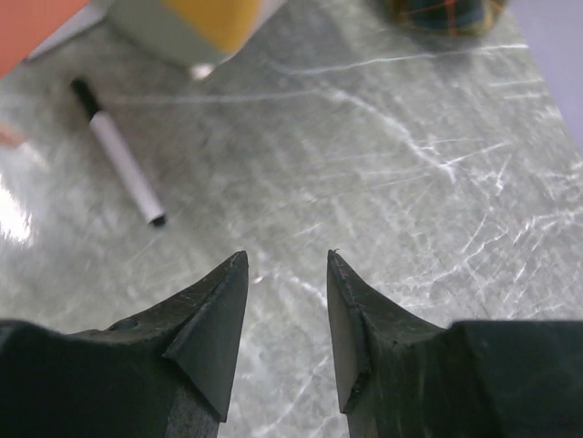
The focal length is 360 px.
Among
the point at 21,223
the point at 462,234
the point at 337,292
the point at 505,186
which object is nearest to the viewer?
the point at 337,292

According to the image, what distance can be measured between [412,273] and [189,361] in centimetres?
30.3

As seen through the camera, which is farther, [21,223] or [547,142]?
[547,142]

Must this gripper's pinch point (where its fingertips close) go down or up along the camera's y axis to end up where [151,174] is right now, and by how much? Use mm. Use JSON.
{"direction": "up", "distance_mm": 52}

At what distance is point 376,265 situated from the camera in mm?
333

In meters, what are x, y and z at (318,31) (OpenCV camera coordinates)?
(0.019, -0.177, 0.341)

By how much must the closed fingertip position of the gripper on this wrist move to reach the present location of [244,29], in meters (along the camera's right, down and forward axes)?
(-0.024, -0.120, 0.043)

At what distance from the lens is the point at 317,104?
332 mm

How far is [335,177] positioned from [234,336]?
230mm

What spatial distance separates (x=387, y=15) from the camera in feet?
1.210

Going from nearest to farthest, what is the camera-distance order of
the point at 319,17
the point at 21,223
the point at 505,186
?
1. the point at 21,223
2. the point at 319,17
3. the point at 505,186

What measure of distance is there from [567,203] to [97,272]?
0.500m

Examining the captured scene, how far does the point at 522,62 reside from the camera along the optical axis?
42.6cm

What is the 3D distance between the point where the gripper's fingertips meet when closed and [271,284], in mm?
155

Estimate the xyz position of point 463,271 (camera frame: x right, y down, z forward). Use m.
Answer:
(0.168, 0.055, 0.364)

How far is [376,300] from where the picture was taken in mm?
94

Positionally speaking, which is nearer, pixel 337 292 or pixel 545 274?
pixel 337 292

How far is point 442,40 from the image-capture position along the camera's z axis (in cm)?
38.9

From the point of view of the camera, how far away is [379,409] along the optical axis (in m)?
0.063

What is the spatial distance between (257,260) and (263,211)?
0.137 ft

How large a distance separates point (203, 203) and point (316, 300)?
126 mm

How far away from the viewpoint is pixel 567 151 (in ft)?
1.423

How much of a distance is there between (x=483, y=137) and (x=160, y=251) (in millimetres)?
351

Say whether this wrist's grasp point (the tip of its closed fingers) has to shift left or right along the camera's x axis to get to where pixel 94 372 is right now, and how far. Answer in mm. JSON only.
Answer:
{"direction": "left", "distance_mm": 21}

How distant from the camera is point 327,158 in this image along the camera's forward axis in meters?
0.329

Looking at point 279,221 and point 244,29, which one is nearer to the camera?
point 244,29

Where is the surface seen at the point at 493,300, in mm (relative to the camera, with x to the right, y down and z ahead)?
(204, 87, 372)
